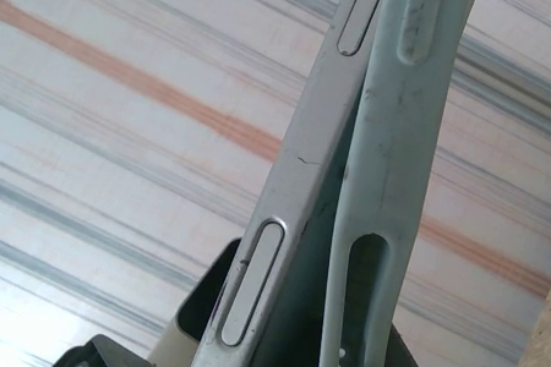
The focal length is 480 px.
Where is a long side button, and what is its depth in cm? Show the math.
Location: (271, 237)
Edges: (227, 344), (276, 224)
Size in the image = √((276 − 227)² + (344 − 224)²) = 130 px
True size ≈ 2.0 cm
Distance from the camera = focal length × true size ÷ size in the image = 480 × 2.0 ÷ 130 = 7.4 cm
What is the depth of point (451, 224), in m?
0.729
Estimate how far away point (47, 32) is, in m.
0.695
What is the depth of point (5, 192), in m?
0.670
